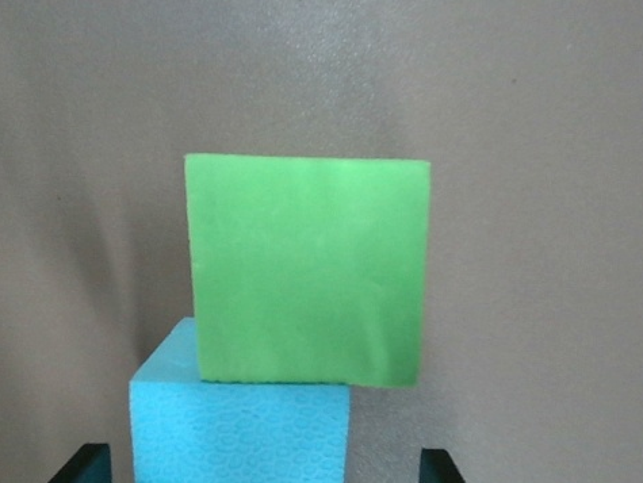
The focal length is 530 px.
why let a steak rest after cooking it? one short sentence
Resting helps the meat hold on to its juices when you cut it.

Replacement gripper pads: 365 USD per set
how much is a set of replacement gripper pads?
365 USD per set

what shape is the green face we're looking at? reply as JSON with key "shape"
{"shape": "square"}

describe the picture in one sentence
A green block sits on or overlaps a textured light blue block against a plain grey-brown surface, with two dark gripper tips at the bottom edge.

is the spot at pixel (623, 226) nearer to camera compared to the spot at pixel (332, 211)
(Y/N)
N

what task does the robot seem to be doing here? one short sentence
It seems to be stacking blocks.

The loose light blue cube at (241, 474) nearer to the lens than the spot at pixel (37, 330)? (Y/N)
Y

